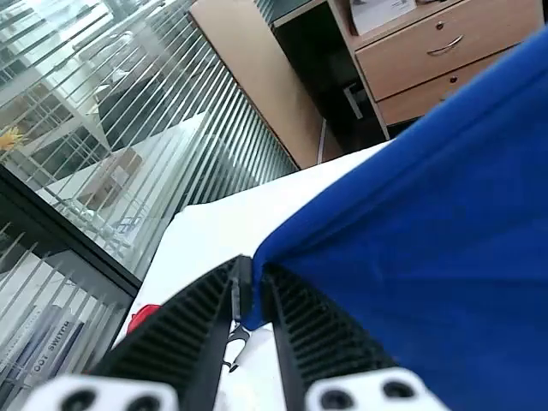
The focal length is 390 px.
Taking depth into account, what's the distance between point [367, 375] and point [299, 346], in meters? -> Approx. 0.018 meters.
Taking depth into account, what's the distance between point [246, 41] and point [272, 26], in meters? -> Approx. 0.327 meters.
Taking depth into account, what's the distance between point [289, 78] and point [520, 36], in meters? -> Approx. 0.970 meters.
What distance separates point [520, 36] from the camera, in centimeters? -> Approx. 133.3 centimeters.
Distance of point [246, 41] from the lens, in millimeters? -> Approx. 1639 millimeters.
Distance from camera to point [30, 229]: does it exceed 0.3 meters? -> Yep.
